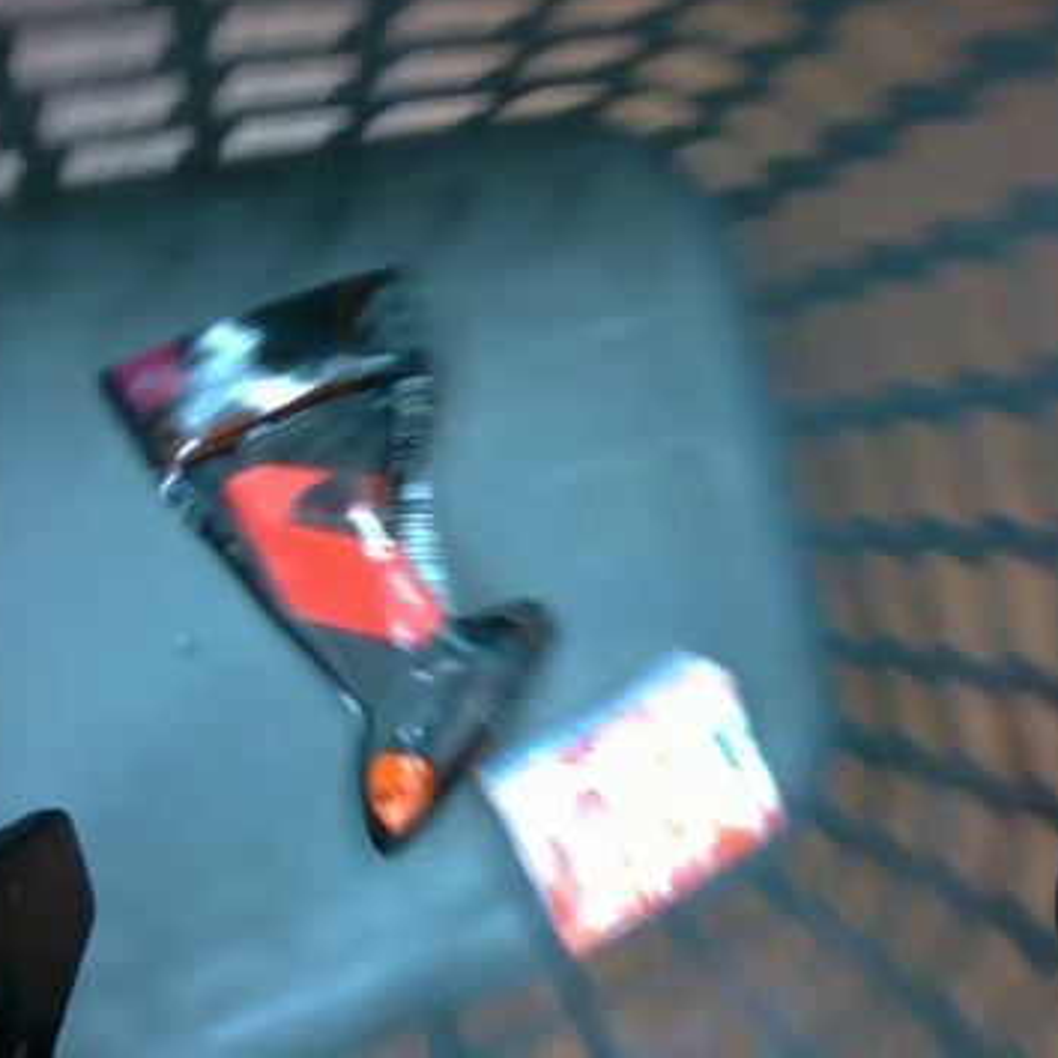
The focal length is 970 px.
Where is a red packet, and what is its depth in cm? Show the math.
Position in the image: (641, 802)
Endpoints: (528, 865), (748, 733)
Span in pixels = sqrt((748 - 528)**2 + (865 - 733)**2) = 257 px
Real span ~ 7.4 cm
Depth = focal length * real span / span in pixels = 970 * 7.4 / 257 = 27.9 cm
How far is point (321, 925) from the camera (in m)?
0.267
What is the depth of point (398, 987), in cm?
27.5
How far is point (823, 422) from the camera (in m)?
0.275
